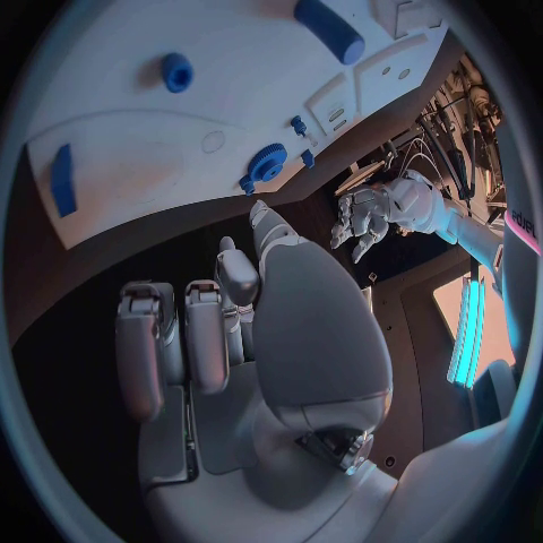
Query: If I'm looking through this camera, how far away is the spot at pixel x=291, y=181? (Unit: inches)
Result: 15.0in
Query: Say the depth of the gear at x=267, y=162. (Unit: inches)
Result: 7.2in
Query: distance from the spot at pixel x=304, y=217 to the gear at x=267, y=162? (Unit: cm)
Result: 127.5cm
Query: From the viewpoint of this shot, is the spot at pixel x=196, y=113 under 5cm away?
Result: No
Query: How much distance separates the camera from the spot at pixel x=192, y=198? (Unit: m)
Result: 0.182m
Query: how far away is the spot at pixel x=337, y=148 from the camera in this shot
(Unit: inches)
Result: 12.0in
